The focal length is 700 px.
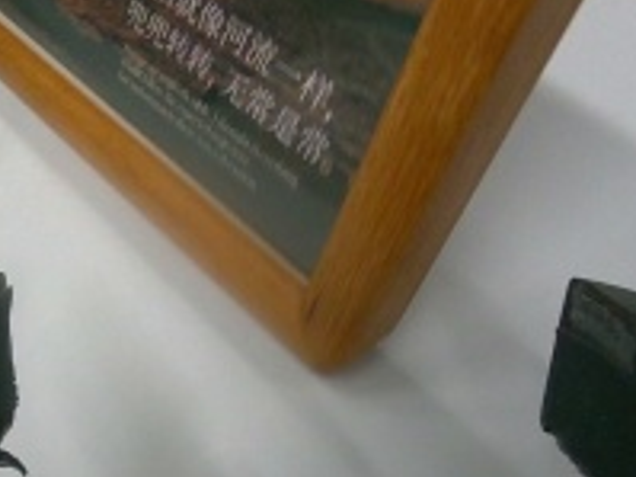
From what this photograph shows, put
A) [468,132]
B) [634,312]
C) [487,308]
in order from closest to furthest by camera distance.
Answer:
[634,312], [468,132], [487,308]

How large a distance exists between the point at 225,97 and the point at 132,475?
7.8 centimetres

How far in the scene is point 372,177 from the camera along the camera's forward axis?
122 mm

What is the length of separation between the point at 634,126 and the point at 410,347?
0.09m

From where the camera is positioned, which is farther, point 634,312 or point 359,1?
point 359,1

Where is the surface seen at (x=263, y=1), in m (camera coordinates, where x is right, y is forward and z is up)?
(-0.011, 0.130, 0.043)

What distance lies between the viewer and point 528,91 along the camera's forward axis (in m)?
0.12

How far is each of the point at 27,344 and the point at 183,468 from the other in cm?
4.7

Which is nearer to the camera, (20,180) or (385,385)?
(385,385)

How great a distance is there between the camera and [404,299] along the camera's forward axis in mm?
137

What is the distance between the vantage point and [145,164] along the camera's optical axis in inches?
6.23

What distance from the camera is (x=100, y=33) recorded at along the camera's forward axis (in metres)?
0.16

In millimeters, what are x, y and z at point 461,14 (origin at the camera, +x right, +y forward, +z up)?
(20, 106, 32)

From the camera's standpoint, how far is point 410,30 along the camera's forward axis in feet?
0.38

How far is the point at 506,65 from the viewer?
107 millimetres

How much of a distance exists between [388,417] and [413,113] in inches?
2.49

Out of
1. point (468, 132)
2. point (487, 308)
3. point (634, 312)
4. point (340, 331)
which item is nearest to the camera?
point (634, 312)

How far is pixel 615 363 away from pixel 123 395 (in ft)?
0.32

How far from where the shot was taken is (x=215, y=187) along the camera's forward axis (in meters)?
0.15

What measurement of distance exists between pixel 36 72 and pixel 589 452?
0.15 meters

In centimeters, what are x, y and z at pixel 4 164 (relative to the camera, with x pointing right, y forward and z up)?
(-8.6, 18.1, 2.0)

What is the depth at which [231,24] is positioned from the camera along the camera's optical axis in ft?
0.45

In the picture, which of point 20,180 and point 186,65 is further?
point 20,180
